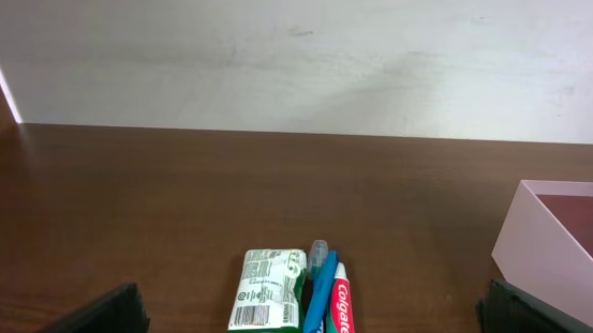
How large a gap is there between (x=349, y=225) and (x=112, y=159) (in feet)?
1.234

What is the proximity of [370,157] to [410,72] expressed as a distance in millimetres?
159

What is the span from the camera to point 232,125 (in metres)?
0.637

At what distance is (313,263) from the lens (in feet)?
1.033

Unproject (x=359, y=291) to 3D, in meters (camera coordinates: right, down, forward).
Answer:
(0.058, 0.114, 0.309)

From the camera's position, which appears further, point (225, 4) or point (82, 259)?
point (225, 4)

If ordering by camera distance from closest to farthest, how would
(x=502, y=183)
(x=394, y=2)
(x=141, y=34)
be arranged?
(x=502, y=183) → (x=394, y=2) → (x=141, y=34)

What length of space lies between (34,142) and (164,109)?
210 mm

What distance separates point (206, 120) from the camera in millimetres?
637

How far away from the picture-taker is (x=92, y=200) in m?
0.441

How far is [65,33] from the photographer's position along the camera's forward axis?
583 mm

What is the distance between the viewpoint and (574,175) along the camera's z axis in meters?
0.498

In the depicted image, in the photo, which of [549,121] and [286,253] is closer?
[286,253]

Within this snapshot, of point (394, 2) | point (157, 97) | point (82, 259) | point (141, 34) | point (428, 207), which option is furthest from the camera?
point (157, 97)

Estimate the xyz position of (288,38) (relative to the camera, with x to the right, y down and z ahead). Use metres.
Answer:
(-0.011, -0.203, 0.557)

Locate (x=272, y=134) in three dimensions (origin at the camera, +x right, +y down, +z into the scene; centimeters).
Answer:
(-4.1, -5.7, 62.9)

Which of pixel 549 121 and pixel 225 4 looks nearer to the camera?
pixel 225 4

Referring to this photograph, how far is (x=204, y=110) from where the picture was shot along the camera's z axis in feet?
2.060

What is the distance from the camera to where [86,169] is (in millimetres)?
513

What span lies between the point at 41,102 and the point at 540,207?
766 mm

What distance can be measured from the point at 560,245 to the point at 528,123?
0.423 meters

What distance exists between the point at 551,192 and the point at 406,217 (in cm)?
15.2

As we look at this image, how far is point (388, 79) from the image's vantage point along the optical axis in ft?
1.884
